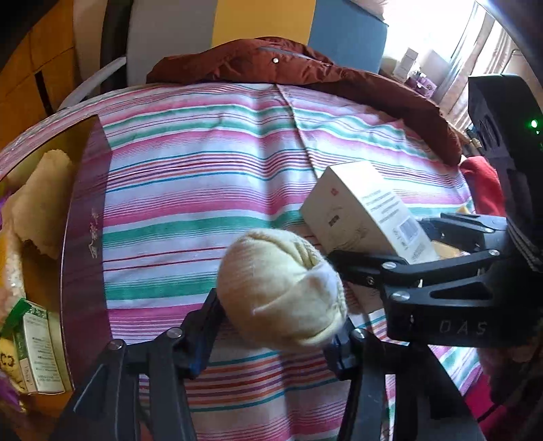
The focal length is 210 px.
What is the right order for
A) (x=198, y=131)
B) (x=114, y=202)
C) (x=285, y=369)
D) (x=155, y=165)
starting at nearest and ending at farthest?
(x=285, y=369)
(x=114, y=202)
(x=155, y=165)
(x=198, y=131)

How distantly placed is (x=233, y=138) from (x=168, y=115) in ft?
0.34

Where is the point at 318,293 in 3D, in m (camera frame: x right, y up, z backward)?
(0.017, -0.019, -0.066)

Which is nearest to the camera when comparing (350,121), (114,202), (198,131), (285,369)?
(285,369)

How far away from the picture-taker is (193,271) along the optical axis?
0.438ft

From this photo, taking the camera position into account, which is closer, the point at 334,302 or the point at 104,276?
the point at 334,302

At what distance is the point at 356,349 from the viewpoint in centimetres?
6.7

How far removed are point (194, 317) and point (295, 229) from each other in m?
0.10

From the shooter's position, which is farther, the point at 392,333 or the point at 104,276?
the point at 104,276

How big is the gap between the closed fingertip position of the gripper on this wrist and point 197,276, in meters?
0.05

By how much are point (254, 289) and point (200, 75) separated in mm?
339

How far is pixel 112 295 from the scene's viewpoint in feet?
0.37

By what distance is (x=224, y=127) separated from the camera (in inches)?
8.33

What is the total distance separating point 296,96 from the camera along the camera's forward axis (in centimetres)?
29.0

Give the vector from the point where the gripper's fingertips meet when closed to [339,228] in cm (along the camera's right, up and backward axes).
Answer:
(4.9, 4.0, -0.2)

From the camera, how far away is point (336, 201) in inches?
4.99

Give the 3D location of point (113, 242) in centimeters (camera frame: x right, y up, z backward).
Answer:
(-12.0, -0.4, -13.3)

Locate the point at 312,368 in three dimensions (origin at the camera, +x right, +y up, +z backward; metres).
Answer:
(0.030, -0.086, -0.116)

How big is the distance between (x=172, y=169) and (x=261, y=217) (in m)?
0.10

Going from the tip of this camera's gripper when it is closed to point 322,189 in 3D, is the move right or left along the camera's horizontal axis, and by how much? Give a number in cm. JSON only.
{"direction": "right", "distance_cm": 3.7}

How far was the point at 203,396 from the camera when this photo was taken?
9.5 centimetres

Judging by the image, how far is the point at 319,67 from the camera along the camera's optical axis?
29.0cm

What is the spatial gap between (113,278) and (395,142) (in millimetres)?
434

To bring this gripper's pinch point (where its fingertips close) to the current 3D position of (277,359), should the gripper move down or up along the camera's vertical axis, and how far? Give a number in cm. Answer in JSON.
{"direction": "down", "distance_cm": 4.4}

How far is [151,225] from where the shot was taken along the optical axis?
0.14 metres

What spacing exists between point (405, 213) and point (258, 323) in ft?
0.40

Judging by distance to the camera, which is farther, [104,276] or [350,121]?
[350,121]
